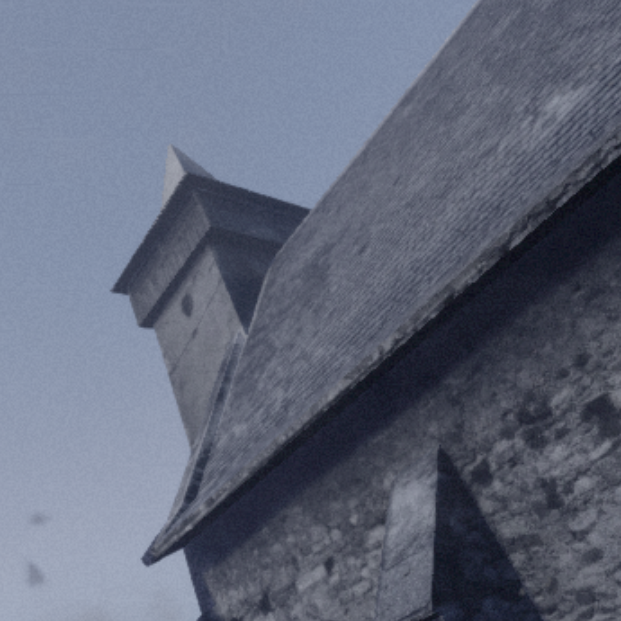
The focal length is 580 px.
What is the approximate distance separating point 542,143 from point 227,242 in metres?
9.08

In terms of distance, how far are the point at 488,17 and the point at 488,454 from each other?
24.7 feet

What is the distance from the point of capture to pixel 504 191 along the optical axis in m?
5.98

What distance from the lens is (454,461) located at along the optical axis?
5805 millimetres

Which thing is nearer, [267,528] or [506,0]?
[267,528]

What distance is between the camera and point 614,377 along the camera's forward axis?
4917 mm

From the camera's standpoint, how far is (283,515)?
24.1ft

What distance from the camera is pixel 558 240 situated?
5.29 meters

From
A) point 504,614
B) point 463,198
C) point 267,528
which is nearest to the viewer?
point 504,614

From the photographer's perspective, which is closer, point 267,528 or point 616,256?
point 616,256

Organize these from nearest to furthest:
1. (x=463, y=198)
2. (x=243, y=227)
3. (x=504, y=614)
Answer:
(x=504, y=614) < (x=463, y=198) < (x=243, y=227)

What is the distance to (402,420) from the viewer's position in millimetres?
6248

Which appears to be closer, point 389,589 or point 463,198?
point 389,589

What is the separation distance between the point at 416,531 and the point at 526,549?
915mm

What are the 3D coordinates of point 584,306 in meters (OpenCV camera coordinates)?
(2.20, -0.05, 5.11)

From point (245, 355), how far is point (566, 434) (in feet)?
23.1

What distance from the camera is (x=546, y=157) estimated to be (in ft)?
18.6

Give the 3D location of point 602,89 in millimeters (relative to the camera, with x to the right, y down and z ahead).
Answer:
(2562, -2007, 5495)

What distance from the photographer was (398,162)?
966cm

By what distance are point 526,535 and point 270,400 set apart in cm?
407

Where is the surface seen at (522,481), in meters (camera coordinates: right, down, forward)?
(1.77, 1.45, 5.35)

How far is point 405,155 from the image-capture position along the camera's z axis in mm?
9540

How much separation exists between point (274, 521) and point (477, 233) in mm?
4309
